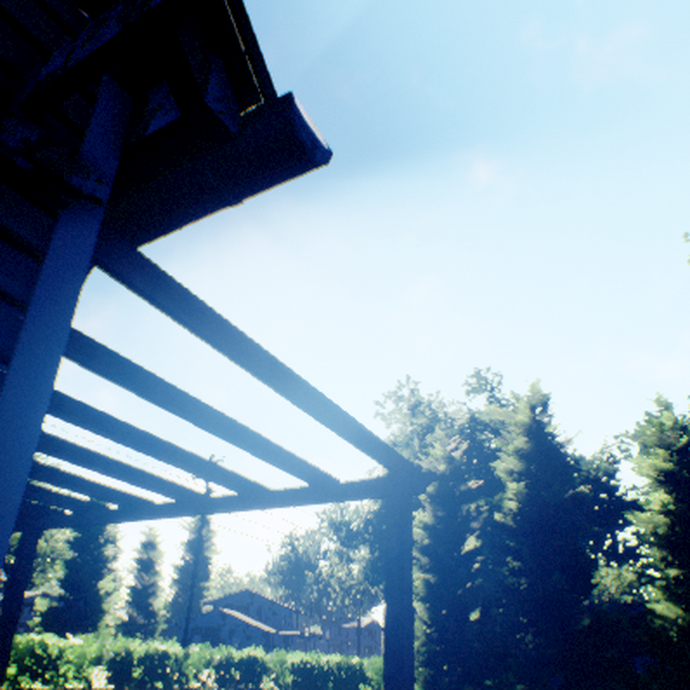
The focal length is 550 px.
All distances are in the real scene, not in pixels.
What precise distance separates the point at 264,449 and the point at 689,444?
74.7 ft

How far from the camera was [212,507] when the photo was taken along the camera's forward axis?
509cm

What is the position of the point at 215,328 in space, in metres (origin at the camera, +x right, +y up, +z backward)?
(-0.63, 0.07, -2.70)

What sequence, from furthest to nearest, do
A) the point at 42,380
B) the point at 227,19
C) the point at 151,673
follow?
the point at 151,673
the point at 227,19
the point at 42,380

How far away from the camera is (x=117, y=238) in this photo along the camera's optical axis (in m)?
2.28

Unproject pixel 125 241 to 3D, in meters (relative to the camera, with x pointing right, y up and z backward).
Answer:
(-0.91, 0.41, -2.32)

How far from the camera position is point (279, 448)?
4307 millimetres

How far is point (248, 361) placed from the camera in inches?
113

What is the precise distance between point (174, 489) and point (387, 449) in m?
2.40

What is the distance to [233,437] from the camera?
3.84m

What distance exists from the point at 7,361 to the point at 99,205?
0.63 m

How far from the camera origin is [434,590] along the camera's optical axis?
22765 millimetres

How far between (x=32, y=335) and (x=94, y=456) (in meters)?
3.50

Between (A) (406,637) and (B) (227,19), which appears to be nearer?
(B) (227,19)

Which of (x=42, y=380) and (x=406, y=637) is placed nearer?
(x=42, y=380)

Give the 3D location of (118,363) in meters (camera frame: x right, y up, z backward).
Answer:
(-1.29, -0.12, -3.12)

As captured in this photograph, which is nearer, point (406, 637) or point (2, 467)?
point (2, 467)

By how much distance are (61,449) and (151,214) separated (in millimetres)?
2960

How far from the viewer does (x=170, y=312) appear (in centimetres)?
247

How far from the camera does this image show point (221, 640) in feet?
205

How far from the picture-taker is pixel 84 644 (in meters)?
19.8

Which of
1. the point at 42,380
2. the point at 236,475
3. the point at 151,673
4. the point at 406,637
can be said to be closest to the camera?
the point at 42,380

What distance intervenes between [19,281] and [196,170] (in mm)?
797
